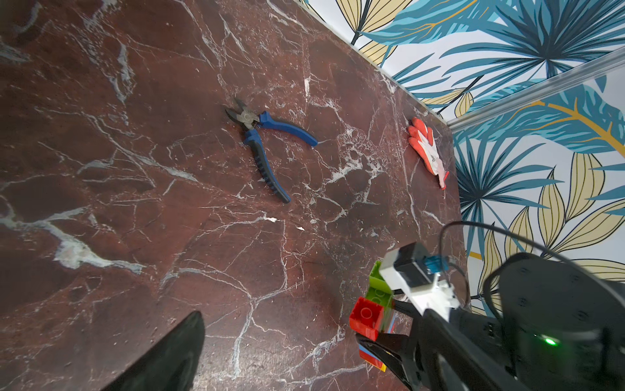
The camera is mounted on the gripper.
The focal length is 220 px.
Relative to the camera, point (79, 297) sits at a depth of 19.7 centimetres.
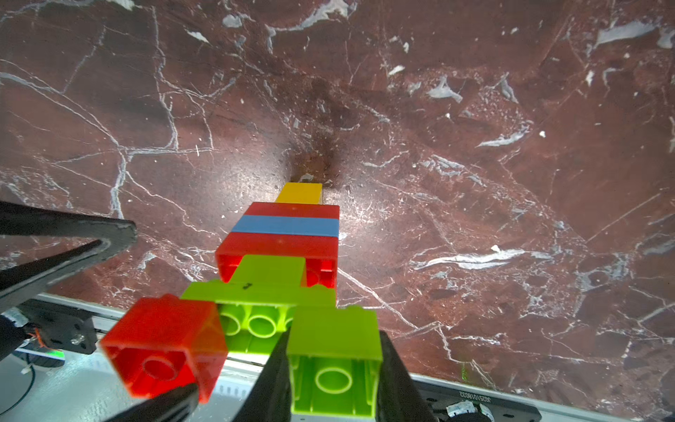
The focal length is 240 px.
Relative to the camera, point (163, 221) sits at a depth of 23.6 centimetres.
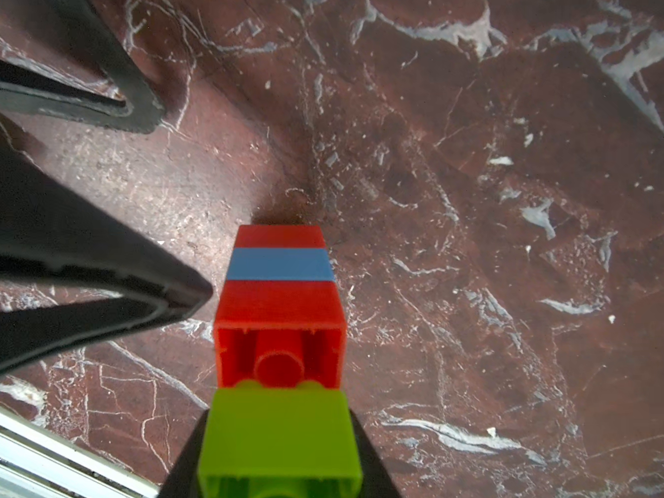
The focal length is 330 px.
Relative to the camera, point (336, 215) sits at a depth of 17.7 centimetres.
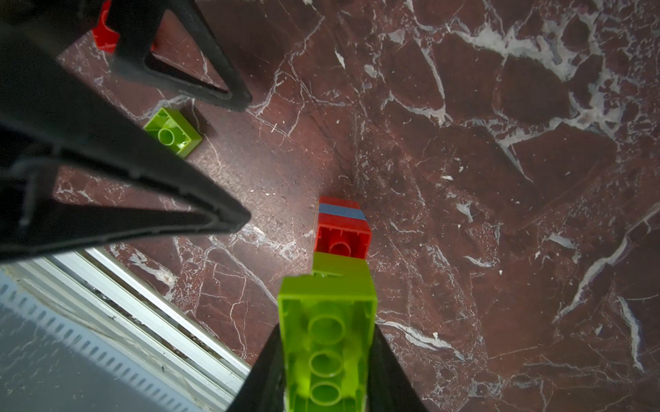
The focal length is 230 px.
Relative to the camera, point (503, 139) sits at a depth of 21.7 centimetres.
